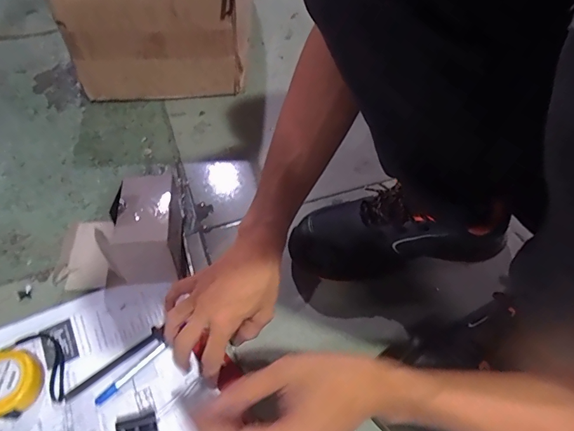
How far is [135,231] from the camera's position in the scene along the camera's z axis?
1.524 ft

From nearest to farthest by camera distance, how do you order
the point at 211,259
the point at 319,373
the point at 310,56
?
the point at 319,373, the point at 310,56, the point at 211,259

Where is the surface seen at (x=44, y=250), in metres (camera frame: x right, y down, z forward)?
(-0.336, 0.049, 0.545)

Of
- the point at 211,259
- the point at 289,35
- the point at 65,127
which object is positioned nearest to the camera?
the point at 211,259

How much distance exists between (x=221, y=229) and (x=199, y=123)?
0.229 metres

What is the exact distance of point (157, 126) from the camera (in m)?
0.713

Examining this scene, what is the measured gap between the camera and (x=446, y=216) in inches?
17.99

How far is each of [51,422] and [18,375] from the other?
61 millimetres

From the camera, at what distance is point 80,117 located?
725 millimetres

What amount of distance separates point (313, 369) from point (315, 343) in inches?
6.94

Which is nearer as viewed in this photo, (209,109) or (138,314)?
(138,314)

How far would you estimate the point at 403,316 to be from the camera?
52.2cm

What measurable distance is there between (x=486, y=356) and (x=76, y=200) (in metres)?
0.561

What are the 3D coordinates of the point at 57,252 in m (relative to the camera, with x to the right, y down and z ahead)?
(-0.320, 0.052, 0.550)

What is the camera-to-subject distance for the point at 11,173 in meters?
0.620

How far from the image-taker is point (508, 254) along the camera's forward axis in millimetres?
553

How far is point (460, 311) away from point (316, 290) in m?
0.171

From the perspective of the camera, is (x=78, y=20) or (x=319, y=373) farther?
(x=78, y=20)

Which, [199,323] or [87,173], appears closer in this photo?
[199,323]

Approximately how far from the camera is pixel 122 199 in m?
0.499

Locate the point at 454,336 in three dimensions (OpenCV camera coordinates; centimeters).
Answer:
(16.7, 12.2, 44.4)

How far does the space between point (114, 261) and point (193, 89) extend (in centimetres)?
36.6

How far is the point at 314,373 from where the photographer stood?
317 millimetres
